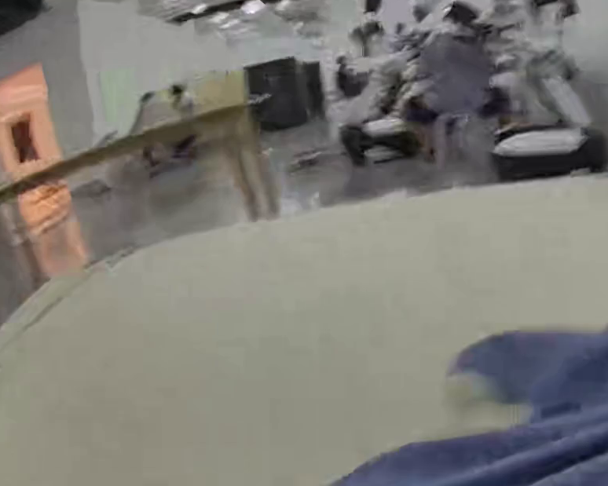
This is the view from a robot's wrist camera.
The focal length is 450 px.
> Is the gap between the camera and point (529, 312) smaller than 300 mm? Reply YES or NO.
NO
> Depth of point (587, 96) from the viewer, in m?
It's about 3.232 m away.
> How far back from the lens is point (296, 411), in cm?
Roughly 40.2 cm.
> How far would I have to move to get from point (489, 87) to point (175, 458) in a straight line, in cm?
312.7 cm
